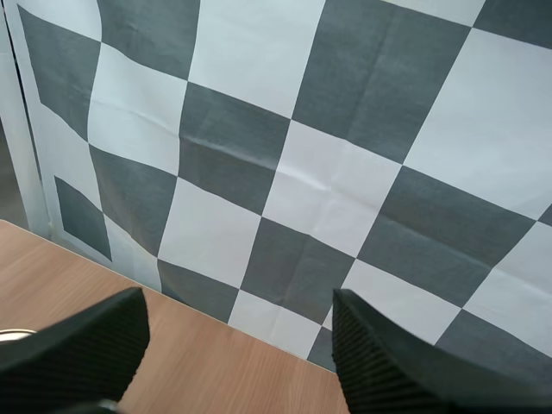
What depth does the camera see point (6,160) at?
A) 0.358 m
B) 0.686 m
B) 0.686 m
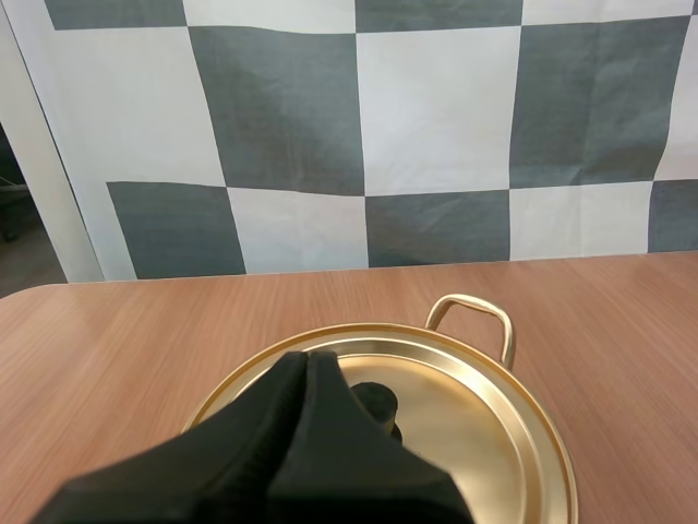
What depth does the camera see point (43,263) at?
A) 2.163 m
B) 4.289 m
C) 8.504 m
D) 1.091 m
A) 2.163 m
